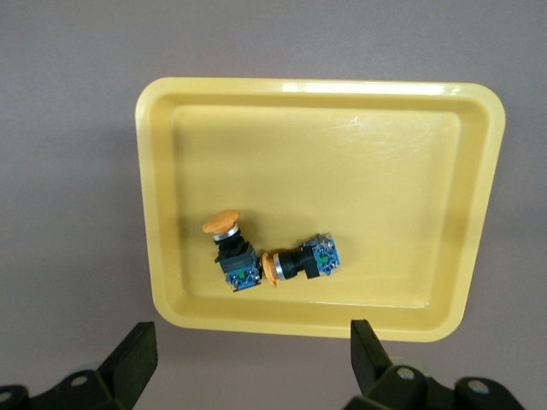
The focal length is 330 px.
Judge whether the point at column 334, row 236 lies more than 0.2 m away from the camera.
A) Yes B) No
A)
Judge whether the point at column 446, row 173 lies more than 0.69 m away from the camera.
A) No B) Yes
A)
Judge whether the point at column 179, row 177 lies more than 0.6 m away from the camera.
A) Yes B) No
B)
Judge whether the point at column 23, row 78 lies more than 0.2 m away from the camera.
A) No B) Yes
B)
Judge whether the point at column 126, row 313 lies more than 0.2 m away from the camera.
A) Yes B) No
A)
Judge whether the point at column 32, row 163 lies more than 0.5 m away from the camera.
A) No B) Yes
A)
